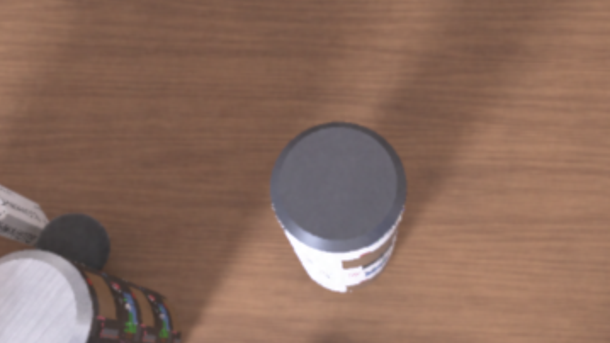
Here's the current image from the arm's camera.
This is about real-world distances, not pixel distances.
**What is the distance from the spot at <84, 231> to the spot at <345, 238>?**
Roughly 177 mm

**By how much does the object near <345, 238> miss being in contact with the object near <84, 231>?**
Roughly 107 mm

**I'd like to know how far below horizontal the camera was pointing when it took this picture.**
Roughly 72°

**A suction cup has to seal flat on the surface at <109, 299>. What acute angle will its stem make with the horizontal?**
Roughly 0°

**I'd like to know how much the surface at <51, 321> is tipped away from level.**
Roughly 0°

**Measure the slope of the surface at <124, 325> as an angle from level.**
Roughly 90°

